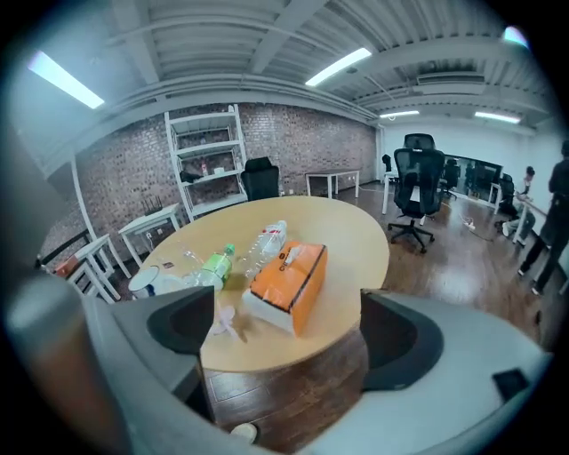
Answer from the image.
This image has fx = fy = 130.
1. How far into the scene is point 351,111, counting from the camera? (in cm) Answer in a sentence.
Seen from the camera, point 351,111 lies at a depth of 329.1 centimeters.
2. How far is point 345,245 located from point 399,203? (in cm) Answer in a sentence.
From point 345,245 to point 399,203 it is 144.3 centimeters.
3. Calculate the distance from point 307,216 to point 273,325. (in cm) Answer in a sentence.
Taking depth into account, point 307,216 and point 273,325 are 46.5 centimeters apart.
4. Point 351,111 from point 333,333, distance? (in cm) Answer in a sentence.
The distance from point 351,111 to point 333,333 is 528.7 centimeters.
5. what is distance of point 307,216 to the camera
(in cm) Answer in a sentence.
The distance between the lens and point 307,216 is 59.2 centimeters.
